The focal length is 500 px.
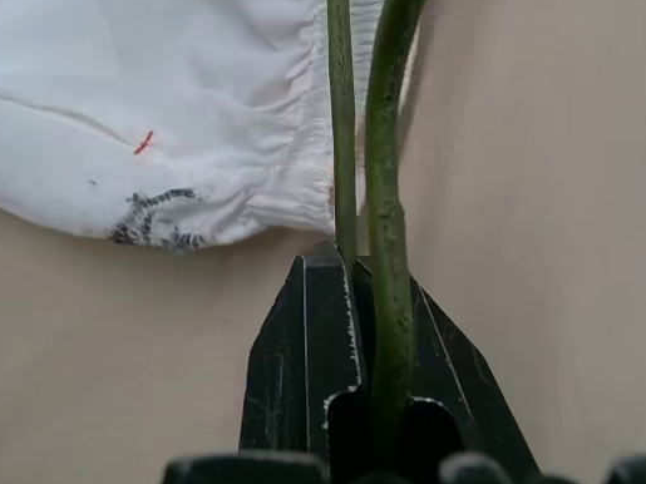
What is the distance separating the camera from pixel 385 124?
0.064m

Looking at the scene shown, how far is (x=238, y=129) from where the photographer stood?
130mm

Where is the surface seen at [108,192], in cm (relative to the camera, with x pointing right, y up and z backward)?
(-6.1, 1.4, -13.8)

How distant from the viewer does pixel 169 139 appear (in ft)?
0.458

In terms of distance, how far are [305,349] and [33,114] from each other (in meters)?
0.130

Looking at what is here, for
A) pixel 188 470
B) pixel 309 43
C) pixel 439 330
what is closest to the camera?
pixel 188 470

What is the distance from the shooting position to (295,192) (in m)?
0.118

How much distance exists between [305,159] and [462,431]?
7.7cm

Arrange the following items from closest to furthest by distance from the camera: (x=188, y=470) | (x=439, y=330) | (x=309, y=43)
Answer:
(x=188, y=470)
(x=439, y=330)
(x=309, y=43)

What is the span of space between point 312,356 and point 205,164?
83mm

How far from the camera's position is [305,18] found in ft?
0.414

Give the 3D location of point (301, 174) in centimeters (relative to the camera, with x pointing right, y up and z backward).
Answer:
(-0.5, 1.6, -11.9)

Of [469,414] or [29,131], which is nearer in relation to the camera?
[469,414]

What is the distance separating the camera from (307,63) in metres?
0.126

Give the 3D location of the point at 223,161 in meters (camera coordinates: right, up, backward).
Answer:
(-0.026, 0.021, -0.129)

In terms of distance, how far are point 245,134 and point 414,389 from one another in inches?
3.41

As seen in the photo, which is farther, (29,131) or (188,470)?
(29,131)

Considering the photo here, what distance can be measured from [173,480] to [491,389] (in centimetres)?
3.9

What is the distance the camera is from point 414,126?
0.497 feet

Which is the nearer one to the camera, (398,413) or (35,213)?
(398,413)

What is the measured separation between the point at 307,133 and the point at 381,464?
8.2 centimetres

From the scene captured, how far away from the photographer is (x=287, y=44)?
128 millimetres

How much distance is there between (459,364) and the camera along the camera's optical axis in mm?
66
